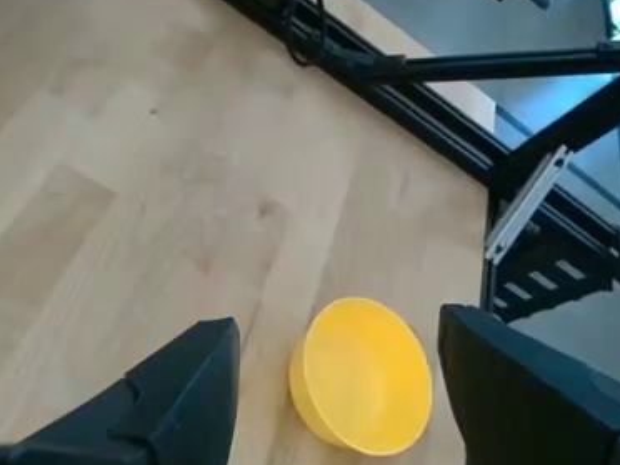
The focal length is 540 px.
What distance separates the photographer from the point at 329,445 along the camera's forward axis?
0.417 metres

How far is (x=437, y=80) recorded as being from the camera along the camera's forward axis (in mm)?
608

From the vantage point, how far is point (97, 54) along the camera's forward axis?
46.2cm

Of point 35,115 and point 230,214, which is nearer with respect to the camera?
point 35,115

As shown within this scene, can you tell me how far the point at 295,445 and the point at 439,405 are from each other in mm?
157

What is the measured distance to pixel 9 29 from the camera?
42.4 cm

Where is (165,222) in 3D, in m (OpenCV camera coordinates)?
(-0.115, -0.008, 0.425)

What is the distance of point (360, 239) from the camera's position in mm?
534

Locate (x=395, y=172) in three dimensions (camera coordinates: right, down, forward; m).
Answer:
(0.095, -0.067, 0.608)

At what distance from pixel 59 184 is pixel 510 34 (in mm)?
3156

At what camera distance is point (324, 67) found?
2.024 ft

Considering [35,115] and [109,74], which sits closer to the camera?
[35,115]

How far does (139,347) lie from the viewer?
0.371 m

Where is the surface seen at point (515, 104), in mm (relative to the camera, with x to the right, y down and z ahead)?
(989, -619, 2641)

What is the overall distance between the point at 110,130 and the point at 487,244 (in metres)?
0.432

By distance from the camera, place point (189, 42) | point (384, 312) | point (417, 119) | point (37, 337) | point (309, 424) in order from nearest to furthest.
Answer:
point (37, 337)
point (309, 424)
point (384, 312)
point (189, 42)
point (417, 119)

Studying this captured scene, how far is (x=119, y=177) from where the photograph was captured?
1.381 ft

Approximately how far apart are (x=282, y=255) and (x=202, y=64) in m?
0.208

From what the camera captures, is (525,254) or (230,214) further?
(525,254)

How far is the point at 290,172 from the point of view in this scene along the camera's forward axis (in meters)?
0.523

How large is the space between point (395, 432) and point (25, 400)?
26.5 cm

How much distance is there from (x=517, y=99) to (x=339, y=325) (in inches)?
99.92

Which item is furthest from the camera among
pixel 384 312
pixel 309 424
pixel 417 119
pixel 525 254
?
pixel 525 254
